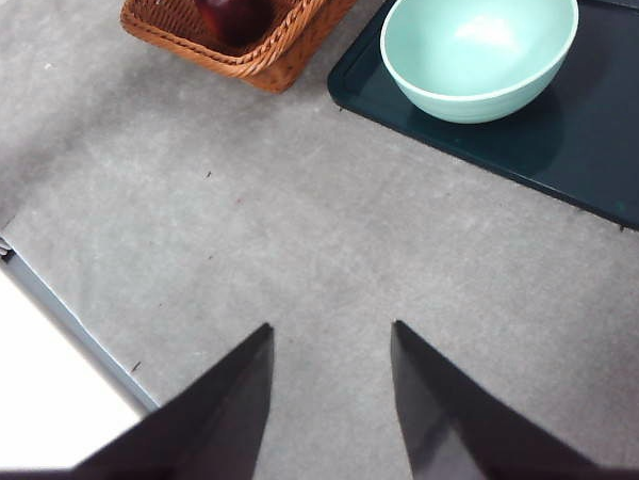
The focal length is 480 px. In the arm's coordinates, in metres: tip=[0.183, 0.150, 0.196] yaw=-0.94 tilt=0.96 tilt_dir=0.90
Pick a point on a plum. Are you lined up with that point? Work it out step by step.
Plum: pixel (231, 0)
Spot straight below the gripper: (440, 430)
Offset right in the image ≈ -0.125 m
Offset up in the image ≈ 0.323 m
Image right, in the arm's axes = (cos(yaw), sin(yaw)) = (cos(-0.94), sin(-0.94)) = (0.590, -0.808)
Image up, in the arm's axes = (-sin(yaw), cos(yaw)) = (0.808, 0.590)
Move = offset right × image right + offset up × image up = -0.125 × (0.590, -0.808) + 0.323 × (0.808, 0.590) = (0.187, 0.292) m
Target = tip + move = (0.183, 0.150) + (0.187, 0.292) = (0.370, 0.442) m
Distance to move = √(0.187² + 0.292²) = 0.347 m
Lined up (within 0.02 m)? 0.347 ≥ 0.02, so no
